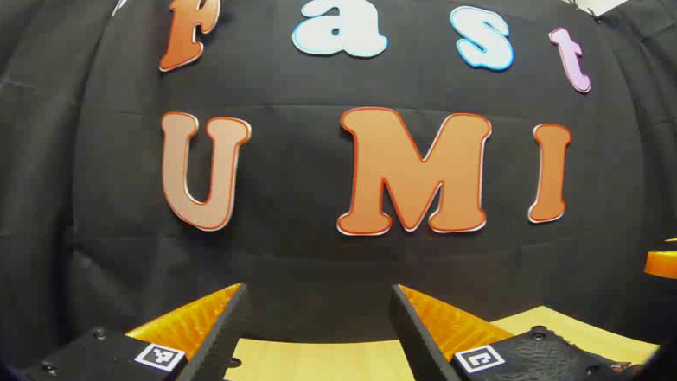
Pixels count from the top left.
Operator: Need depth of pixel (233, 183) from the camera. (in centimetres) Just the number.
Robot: 59.3
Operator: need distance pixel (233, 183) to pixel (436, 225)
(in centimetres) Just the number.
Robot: 47.8
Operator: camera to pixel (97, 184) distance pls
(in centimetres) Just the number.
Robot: 54.7
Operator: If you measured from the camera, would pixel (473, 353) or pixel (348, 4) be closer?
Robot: pixel (473, 353)
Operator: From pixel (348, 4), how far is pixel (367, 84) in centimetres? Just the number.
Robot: 26.8
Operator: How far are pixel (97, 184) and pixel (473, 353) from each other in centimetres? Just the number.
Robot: 85.5
